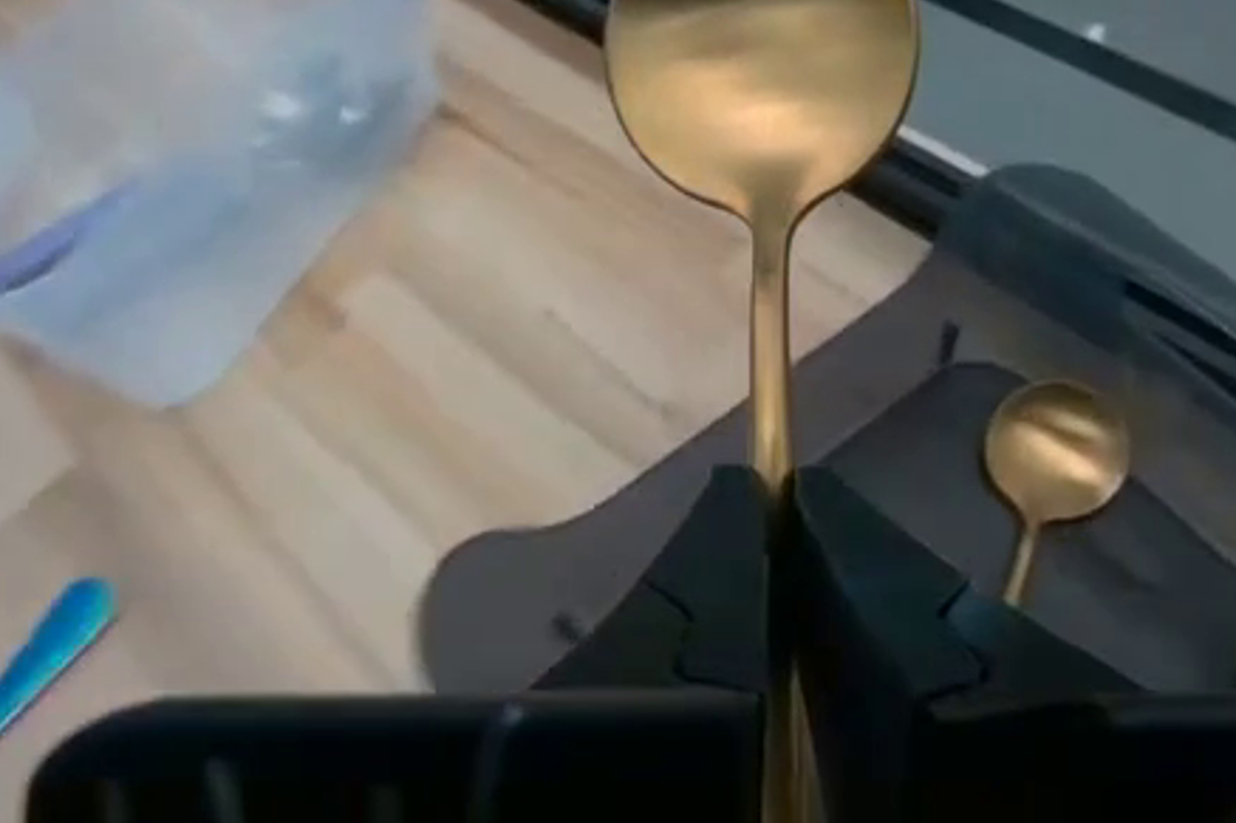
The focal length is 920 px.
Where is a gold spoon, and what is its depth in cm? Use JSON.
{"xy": [1056, 439], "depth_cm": 27.1}
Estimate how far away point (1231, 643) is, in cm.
25.2
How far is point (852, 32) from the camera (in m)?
0.121
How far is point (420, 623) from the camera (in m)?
0.280
